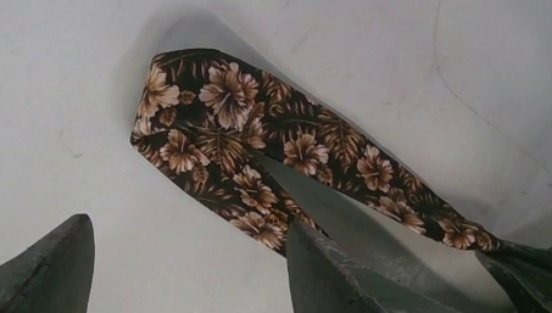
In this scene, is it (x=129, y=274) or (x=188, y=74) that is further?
(x=129, y=274)

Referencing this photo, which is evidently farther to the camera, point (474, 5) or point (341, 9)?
point (474, 5)

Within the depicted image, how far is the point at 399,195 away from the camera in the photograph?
0.299m

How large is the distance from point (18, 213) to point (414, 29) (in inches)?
8.74

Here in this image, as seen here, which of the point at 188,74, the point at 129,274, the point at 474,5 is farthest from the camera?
the point at 474,5

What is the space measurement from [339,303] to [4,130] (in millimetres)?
196

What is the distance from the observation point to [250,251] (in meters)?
0.289

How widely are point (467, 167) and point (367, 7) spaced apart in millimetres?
112

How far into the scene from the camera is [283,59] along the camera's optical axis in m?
0.266

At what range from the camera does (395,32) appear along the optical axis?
0.926 feet

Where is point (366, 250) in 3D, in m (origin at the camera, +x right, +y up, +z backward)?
(0.051, -0.054, -0.313)

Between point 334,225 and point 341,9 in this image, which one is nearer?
point 341,9

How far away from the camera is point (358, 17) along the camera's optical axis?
27.3 centimetres

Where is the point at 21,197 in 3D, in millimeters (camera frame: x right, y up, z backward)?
(-124, -20, -240)

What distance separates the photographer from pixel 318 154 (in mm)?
277

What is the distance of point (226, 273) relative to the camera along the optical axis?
0.943 ft

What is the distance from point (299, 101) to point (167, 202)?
8.4 cm

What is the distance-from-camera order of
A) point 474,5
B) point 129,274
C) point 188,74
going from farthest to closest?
point 474,5
point 129,274
point 188,74

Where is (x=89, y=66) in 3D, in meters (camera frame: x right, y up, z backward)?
(-0.087, 0.042, -0.235)

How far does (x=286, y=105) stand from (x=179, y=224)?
83 mm

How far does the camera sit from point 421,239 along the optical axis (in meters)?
0.323

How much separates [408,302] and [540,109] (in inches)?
10.66

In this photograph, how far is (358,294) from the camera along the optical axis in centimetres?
9.3
